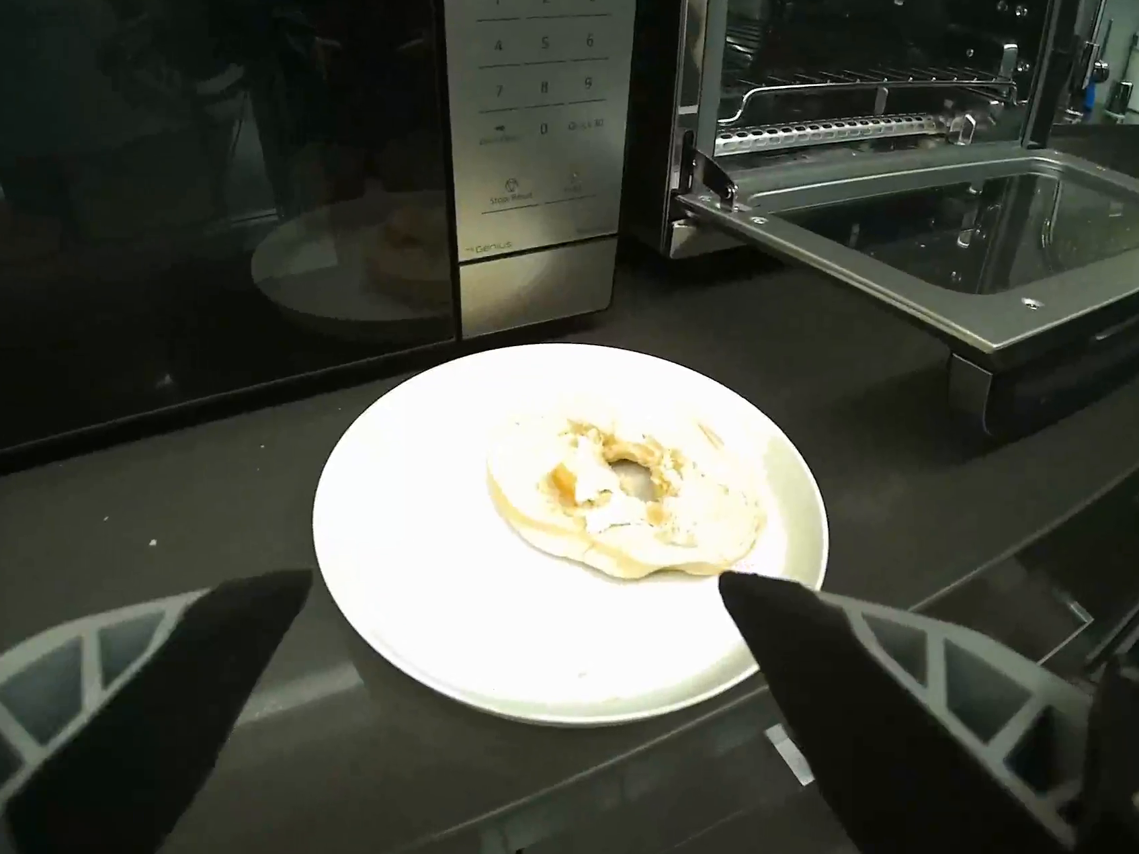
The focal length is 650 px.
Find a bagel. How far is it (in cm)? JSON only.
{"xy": [564, 485], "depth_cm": 23.2}
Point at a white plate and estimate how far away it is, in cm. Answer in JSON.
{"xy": [523, 633], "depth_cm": 21.0}
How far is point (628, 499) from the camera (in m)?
0.231
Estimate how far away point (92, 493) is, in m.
0.262
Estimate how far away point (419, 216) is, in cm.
27.9
